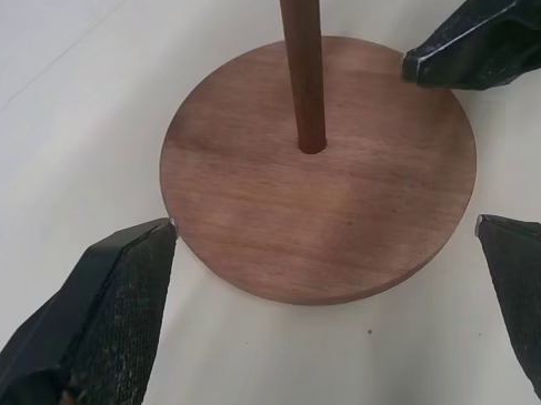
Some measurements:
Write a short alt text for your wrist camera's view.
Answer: A round brown wooden disc with an upright rod sits on a white surface, with dark gripper fingers around it.
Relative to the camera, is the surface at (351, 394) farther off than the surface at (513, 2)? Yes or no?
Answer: yes
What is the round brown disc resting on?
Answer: A white surface
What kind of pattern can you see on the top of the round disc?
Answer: It has a streaky wood grain running across it.
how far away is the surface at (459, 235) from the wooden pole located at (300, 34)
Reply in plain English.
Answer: Straight-line distance, the wooden pole located at (300, 34) to the surface at (459, 235): 4 inches.
